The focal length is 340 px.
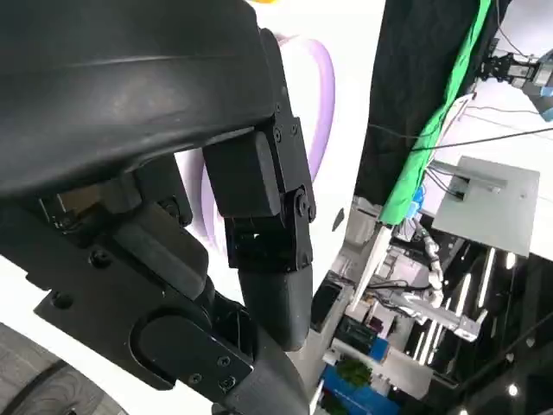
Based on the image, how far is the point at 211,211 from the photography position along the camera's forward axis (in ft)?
0.763
